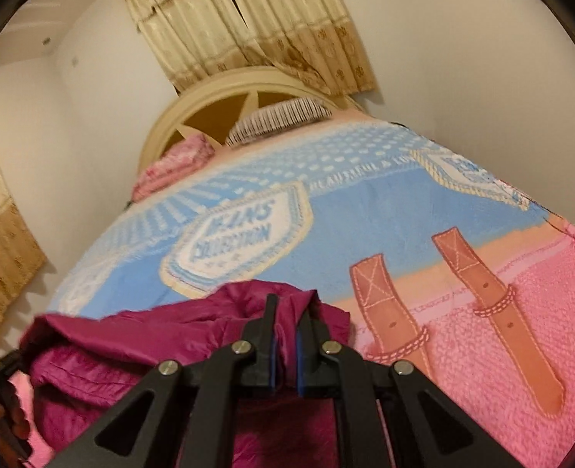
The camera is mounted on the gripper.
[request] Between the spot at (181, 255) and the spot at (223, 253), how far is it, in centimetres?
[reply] 10.4 cm.
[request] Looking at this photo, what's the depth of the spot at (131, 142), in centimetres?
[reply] 153.6 cm.
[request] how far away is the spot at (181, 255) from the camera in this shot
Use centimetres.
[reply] 42.1 cm.
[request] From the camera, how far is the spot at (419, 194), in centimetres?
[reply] 32.4 cm.
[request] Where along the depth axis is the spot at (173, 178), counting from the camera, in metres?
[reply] 1.198 m.
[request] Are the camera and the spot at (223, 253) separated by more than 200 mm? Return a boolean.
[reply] True
